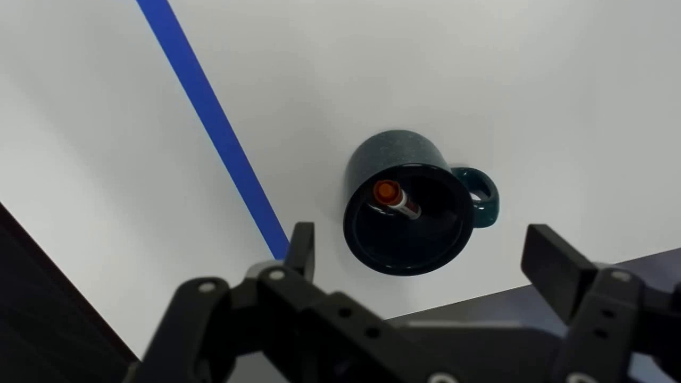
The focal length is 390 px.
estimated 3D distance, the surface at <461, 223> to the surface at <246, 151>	20 cm
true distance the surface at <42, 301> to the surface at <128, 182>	140 cm
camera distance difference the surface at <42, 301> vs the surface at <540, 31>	109 cm
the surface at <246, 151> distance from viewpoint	37 cm
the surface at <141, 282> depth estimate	44 cm
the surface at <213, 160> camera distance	37 cm
